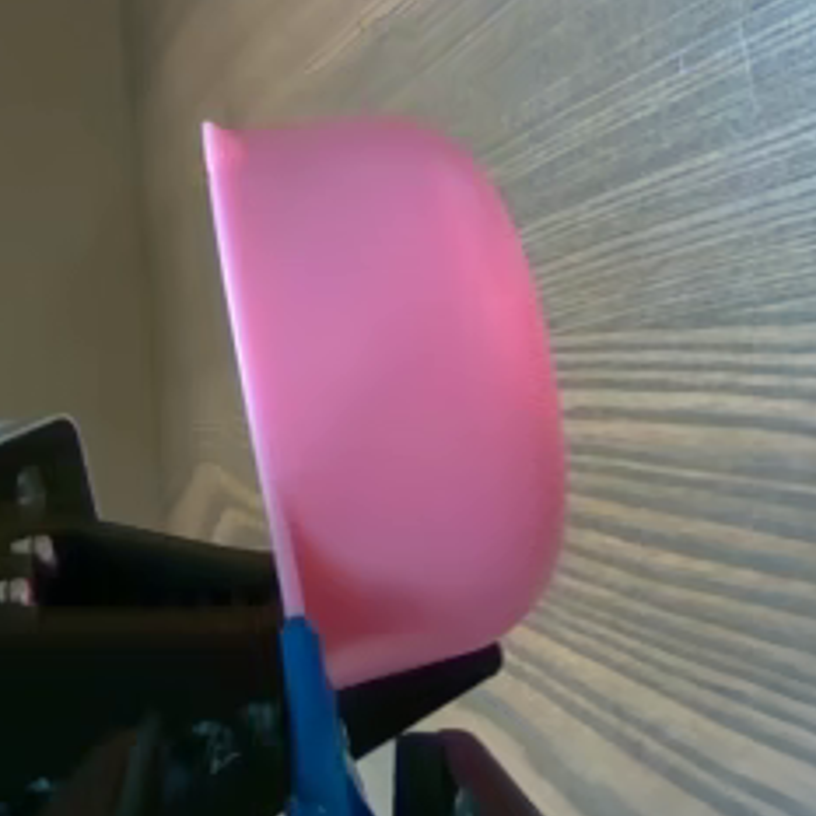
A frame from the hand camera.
The depth of the pink scoop is 12.3 cm.
In the real world, the longest dimension of the pink scoop is about 6.5 cm.
A grasp on the pink scoop requires a jaw opening of about 3.5 cm.
